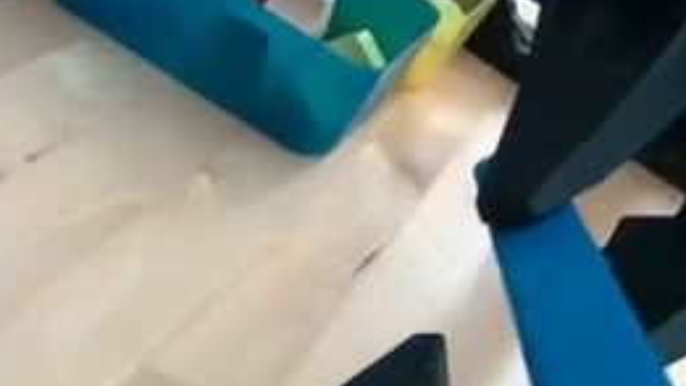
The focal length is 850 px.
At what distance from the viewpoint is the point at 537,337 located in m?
0.103

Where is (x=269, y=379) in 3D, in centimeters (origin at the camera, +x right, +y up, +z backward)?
(-2.7, -7.4, -34.8)

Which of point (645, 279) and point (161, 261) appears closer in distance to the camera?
point (645, 279)

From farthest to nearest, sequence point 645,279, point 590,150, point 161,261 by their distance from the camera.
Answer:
point 161,261 > point 645,279 > point 590,150

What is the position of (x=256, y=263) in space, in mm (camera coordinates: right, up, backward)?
(-36, -32, -395)

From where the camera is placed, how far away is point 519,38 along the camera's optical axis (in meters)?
0.645

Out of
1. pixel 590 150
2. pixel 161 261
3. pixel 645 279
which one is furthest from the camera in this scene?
pixel 161 261

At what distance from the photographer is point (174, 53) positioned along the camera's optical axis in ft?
1.542

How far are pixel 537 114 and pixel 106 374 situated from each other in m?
0.226

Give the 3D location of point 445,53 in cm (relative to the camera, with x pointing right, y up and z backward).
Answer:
(7.0, 9.2, -56.5)

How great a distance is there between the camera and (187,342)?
0.347 m

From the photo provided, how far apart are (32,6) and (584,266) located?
1.380 ft

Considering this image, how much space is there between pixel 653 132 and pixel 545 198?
25 millimetres

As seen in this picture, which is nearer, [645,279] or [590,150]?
[590,150]

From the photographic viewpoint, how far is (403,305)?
1.352 ft

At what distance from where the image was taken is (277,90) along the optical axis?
455mm

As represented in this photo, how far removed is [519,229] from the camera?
0.421 feet

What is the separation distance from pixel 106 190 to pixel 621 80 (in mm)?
295

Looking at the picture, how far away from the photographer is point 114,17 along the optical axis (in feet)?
1.556

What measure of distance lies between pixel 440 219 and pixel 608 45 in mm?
330

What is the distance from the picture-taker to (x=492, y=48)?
0.657 meters

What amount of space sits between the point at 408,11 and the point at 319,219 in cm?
16.4
